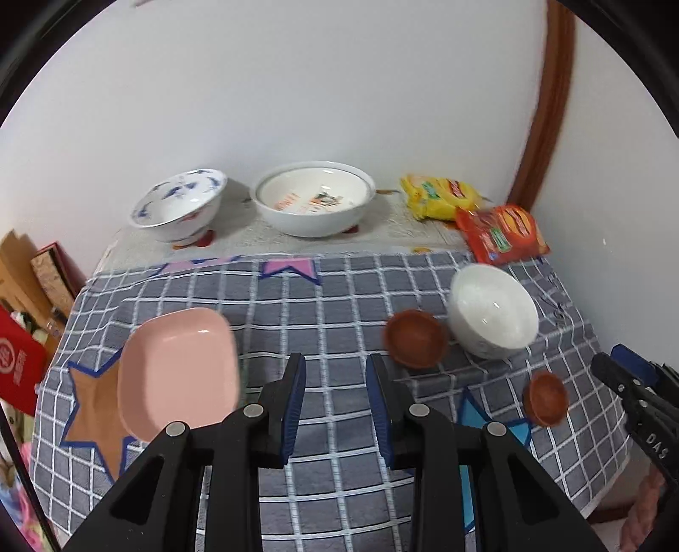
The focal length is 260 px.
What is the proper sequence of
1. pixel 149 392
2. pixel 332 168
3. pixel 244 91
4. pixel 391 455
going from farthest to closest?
pixel 332 168, pixel 244 91, pixel 149 392, pixel 391 455

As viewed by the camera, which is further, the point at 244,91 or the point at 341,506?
the point at 244,91

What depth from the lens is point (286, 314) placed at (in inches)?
12.21

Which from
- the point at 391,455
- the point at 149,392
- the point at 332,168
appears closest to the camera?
the point at 391,455

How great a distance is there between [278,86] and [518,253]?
49.3 cm

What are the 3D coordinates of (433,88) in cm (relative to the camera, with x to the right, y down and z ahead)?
(18.7, -39.7, 35.7)

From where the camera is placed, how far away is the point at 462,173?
1.686ft

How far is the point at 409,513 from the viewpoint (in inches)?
6.68

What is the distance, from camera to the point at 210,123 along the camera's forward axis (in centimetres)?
35.7

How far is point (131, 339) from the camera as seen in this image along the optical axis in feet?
0.750

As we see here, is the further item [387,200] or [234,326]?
[387,200]

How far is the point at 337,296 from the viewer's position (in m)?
0.329

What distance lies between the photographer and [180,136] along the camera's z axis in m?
0.356

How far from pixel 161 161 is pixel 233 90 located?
200 mm

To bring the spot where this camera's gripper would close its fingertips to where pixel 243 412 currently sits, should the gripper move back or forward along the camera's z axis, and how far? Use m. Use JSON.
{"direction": "back", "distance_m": 0.056}

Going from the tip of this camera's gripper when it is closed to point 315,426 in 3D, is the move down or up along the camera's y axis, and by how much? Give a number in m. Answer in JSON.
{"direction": "down", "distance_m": 0.086}

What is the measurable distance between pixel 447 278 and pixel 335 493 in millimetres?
308

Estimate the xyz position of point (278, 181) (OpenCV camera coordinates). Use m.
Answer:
(-0.102, -0.205, 0.432)

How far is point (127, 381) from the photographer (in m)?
0.203

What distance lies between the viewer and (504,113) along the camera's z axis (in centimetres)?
38.7

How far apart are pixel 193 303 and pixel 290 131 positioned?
0.341 m

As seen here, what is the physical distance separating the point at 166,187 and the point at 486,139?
2.261ft

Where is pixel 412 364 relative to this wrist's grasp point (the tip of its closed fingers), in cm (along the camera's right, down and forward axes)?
(7.6, 3.3, 11.4)

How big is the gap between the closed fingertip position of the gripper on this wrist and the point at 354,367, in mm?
145

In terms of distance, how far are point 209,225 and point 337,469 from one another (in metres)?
0.436

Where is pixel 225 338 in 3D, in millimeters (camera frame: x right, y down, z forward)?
(-111, 43, 246)
